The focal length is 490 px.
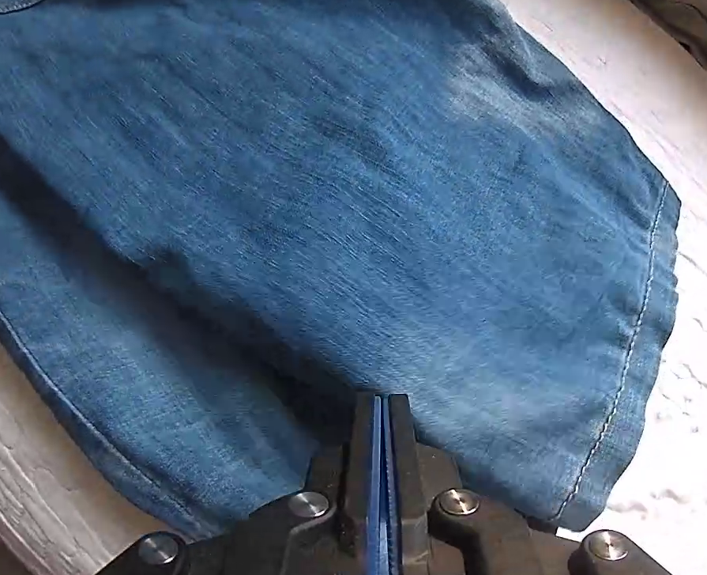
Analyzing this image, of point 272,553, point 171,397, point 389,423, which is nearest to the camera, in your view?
point 272,553

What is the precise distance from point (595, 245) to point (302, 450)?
0.133 m

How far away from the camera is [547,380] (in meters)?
0.146

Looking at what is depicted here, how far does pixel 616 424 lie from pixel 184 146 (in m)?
0.176

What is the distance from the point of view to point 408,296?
14.9 centimetres

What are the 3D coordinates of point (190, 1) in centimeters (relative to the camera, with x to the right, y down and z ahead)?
(-7.3, -12.5, 18.0)

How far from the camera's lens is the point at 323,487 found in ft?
0.288

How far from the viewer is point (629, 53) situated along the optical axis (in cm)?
28.4

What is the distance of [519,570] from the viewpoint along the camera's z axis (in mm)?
61

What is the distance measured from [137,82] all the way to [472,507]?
0.583 feet

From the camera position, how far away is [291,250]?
0.484 feet

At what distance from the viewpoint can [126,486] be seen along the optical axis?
12.8 cm

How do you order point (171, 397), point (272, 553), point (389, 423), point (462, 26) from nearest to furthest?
point (272, 553) → point (389, 423) → point (171, 397) → point (462, 26)

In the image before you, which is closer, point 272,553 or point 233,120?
point 272,553

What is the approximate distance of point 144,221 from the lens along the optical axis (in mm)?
147

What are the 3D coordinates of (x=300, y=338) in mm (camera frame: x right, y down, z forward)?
(-15, 15, 138)

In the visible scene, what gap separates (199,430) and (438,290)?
0.085 meters

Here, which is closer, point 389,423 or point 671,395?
point 389,423

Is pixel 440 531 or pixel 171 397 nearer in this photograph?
pixel 440 531

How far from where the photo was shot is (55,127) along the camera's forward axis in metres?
0.154

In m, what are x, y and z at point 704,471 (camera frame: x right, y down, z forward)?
(0.161, 0.087, 0.171)

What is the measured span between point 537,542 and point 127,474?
0.375 feet

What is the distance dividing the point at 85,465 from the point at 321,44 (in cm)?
18.4
